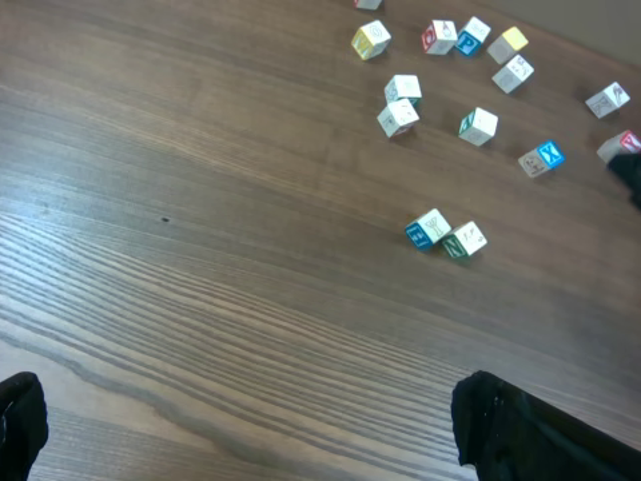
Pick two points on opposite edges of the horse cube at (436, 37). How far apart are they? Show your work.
Actual span: about 4.2 cm
Edges: (422, 37), (457, 37)
Apparent span = 457 - 422 = 35 px
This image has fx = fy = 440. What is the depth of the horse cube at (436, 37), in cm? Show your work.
Distance = focal length * actual span / apparent span = 440 * 4.2 / 35 = 52.8 cm
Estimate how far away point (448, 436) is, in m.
0.435
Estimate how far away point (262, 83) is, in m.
0.511
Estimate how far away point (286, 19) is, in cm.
54.4
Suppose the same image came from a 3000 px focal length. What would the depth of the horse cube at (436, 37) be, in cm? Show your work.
Distance = focal length * actual span / apparent span = 3000 * 4.2 / 35 = 360.0 cm
